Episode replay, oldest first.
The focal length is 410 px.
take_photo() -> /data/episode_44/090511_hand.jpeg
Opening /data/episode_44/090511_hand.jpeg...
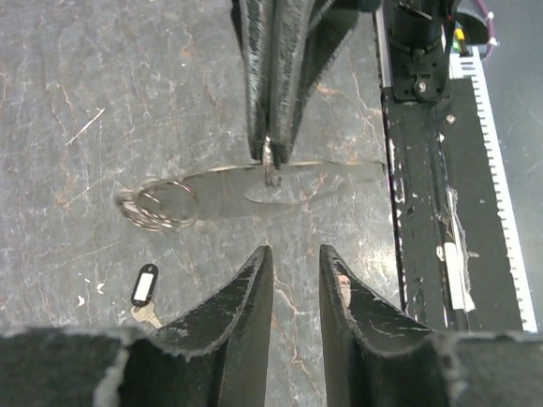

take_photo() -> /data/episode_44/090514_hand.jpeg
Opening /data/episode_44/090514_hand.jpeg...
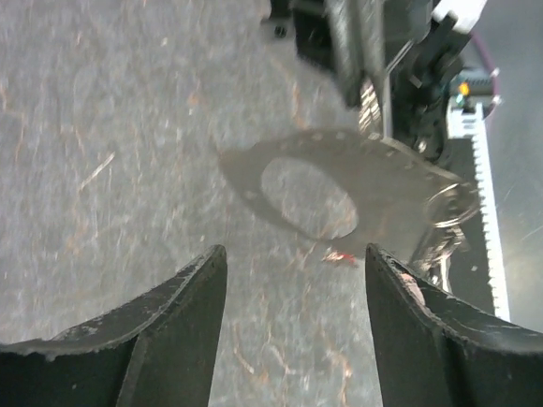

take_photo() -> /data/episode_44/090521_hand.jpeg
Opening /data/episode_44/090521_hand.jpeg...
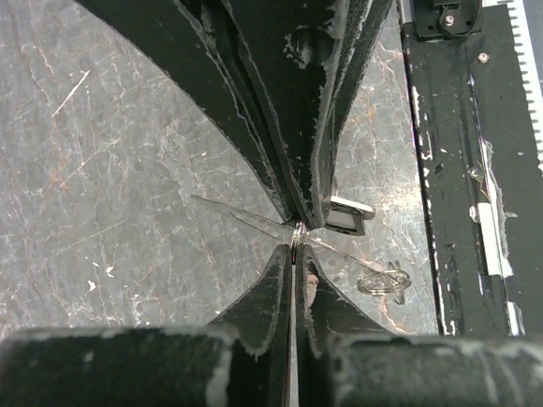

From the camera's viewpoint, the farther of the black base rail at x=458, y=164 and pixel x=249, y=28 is the black base rail at x=458, y=164.
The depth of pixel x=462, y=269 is 37 centimetres.
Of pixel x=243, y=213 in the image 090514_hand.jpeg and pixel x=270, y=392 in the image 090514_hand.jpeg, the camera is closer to pixel x=270, y=392 in the image 090514_hand.jpeg.
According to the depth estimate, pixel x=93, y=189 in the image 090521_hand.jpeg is 46 centimetres from the camera.
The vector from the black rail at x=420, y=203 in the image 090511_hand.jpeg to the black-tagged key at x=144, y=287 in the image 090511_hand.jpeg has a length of 32 centimetres.
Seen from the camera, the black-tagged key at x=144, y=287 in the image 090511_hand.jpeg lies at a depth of 45 centimetres.
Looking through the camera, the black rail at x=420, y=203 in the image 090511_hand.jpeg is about 45 centimetres away.
